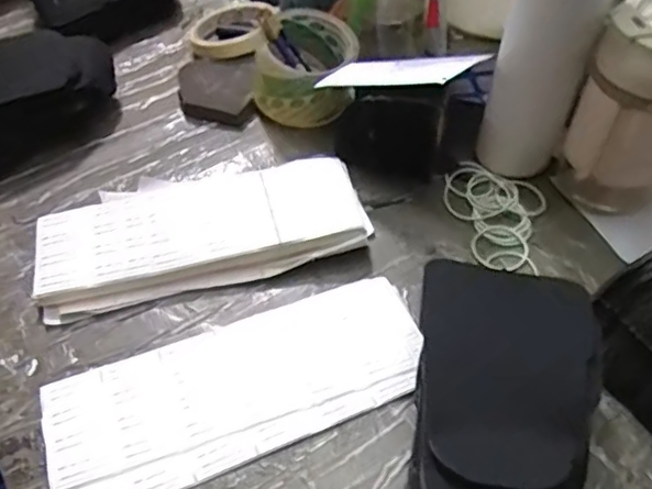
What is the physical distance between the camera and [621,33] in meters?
0.432

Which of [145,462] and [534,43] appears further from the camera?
[534,43]

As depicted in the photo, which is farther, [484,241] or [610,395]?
[484,241]

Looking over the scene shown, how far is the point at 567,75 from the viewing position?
48.8cm

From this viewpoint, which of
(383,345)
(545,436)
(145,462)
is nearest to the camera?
(545,436)

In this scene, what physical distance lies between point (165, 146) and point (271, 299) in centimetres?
19.4

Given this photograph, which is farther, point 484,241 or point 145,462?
point 484,241

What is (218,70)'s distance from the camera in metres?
0.636

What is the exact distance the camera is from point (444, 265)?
422 mm

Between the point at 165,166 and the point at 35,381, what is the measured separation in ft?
0.716

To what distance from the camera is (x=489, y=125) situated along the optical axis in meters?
0.537

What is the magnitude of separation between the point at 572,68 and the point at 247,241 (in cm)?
27.0

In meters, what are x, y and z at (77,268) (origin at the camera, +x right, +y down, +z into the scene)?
(-0.192, 0.019, 0.484)

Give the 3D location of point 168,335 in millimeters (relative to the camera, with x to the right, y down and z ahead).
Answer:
(-117, 68, 468)

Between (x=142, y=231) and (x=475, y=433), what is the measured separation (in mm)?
293

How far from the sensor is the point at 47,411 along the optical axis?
1.397 feet

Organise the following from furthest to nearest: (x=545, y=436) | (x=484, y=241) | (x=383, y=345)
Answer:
1. (x=484, y=241)
2. (x=383, y=345)
3. (x=545, y=436)

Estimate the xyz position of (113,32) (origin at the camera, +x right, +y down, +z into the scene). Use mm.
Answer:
(-229, -228, 684)

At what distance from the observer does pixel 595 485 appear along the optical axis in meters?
0.405

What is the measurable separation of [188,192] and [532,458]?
33.6 centimetres

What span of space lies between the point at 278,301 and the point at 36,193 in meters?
0.248

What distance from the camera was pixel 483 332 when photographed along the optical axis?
1.252 ft

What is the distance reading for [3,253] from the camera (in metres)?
0.516
